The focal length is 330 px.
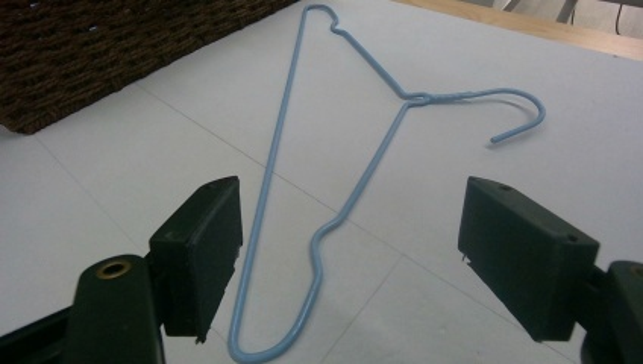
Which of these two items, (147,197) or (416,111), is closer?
(147,197)

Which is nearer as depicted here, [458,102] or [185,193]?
[185,193]

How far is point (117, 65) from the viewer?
0.294 meters

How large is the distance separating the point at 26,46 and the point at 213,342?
0.840 ft

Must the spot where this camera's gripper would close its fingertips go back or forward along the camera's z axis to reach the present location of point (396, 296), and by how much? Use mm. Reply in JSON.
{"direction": "forward", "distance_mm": 55}

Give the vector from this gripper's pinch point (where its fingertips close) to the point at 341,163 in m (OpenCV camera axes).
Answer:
(0.006, -0.019, 0.118)

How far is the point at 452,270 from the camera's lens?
0.174 m

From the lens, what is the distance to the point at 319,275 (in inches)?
6.86

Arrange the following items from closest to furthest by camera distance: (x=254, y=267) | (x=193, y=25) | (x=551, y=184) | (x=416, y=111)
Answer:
(x=254, y=267) → (x=551, y=184) → (x=416, y=111) → (x=193, y=25)

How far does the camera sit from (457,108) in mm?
264

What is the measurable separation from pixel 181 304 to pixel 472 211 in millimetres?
79

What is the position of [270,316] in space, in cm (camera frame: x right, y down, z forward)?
(-2.5, 6.7, 16.3)

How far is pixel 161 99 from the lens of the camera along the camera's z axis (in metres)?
0.292

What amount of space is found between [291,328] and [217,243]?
9.8 cm

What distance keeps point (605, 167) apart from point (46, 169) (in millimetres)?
390

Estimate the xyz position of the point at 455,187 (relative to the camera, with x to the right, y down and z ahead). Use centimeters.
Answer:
(8.6, 0.4, 21.1)

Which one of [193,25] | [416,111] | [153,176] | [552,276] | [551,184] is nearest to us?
[552,276]

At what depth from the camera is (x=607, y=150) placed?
0.738ft

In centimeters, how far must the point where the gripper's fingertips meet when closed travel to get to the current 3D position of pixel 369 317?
7.8

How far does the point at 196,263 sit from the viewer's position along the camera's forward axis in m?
0.067

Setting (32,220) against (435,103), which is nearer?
(32,220)

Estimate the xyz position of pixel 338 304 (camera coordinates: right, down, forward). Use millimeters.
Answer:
(9, 62, 166)

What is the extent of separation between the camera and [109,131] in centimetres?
26.5

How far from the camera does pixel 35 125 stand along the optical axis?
265 millimetres

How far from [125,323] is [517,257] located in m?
0.081

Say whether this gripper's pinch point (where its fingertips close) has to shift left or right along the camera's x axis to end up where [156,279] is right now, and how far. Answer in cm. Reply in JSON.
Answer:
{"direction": "left", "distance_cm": 4.2}

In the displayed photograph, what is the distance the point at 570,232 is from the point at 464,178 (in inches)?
6.04
